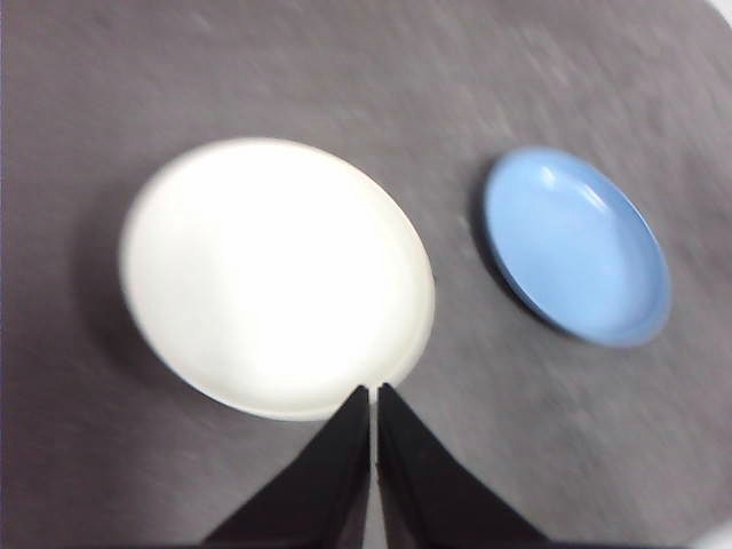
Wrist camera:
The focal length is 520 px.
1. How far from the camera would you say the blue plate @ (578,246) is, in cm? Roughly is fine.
Close to 50 cm.
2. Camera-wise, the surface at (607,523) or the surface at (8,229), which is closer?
The surface at (8,229) is in front.
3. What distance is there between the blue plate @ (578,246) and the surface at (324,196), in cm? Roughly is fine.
Roughly 26 cm in a straight line.
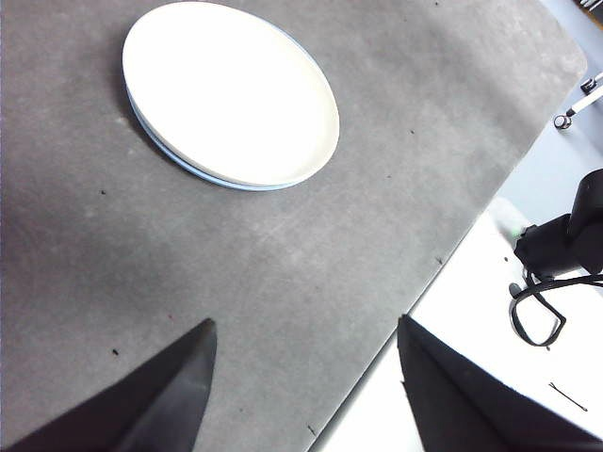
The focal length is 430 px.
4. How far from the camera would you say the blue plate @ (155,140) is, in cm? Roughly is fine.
Close to 36 cm.
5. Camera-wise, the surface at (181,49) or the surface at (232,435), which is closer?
The surface at (232,435) is in front.
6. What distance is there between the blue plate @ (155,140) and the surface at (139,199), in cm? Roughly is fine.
Roughly 5 cm in a straight line.
